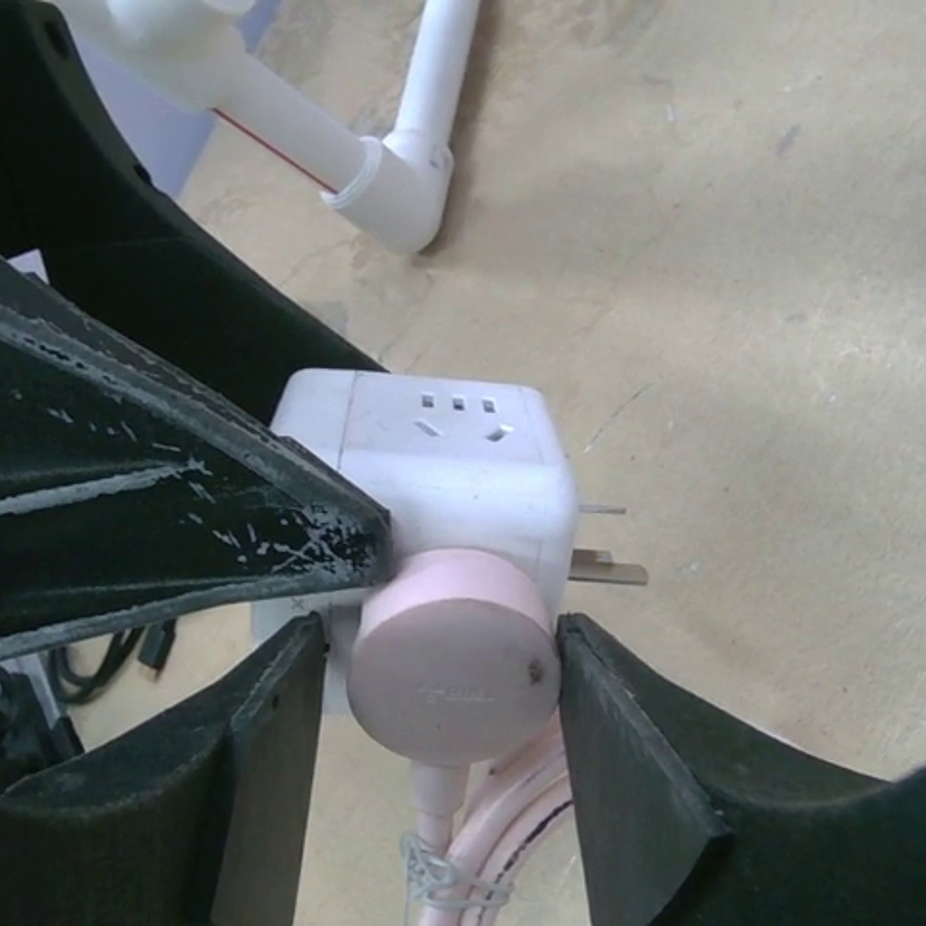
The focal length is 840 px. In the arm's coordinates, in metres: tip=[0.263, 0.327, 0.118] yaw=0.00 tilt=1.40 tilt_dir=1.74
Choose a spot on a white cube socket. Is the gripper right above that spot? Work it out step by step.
White cube socket: at (444, 444)
Where the gripper would land: (440, 623)
Error right in the image ≈ 0.009 m
Error up in the image ≈ 0.029 m
Image right, in the arm's axes = (cos(yaw), sin(yaw)) = (cos(0.00), sin(0.00)) = (1.000, 0.000)
Image up, in the arm's axes = (-sin(yaw), cos(yaw)) = (0.000, 1.000)
Move = error right × image right + error up × image up = 0.009 × (1.000, 0.000) + 0.029 × (0.000, 1.000) = (0.009, 0.029) m
New position = tip + move = (0.263, 0.327) + (0.009, 0.029) = (0.272, 0.356) m
Length of the move = √(0.009² + 0.029²) = 0.030 m
Lined up (within 0.02 m)? 0.030 ≥ 0.02, so no
